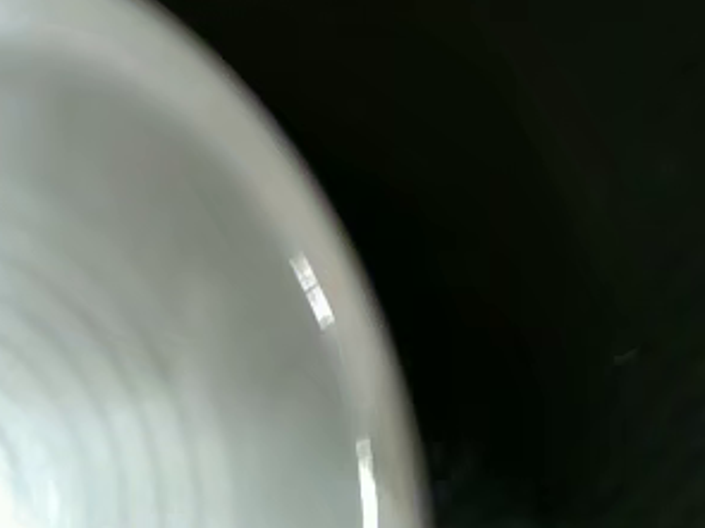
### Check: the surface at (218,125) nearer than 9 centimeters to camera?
no

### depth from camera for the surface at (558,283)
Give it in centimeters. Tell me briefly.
About 10.9 centimeters from the camera.

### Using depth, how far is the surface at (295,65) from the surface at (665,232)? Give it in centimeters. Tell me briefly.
I'd say 5.9 centimeters.

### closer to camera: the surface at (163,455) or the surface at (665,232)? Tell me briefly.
I'd say the surface at (665,232).

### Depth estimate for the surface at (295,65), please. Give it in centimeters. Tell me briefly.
Somewhere near 12.0 centimeters.

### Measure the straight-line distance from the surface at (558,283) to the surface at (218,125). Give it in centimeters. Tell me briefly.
The distance is about 5.6 centimeters.

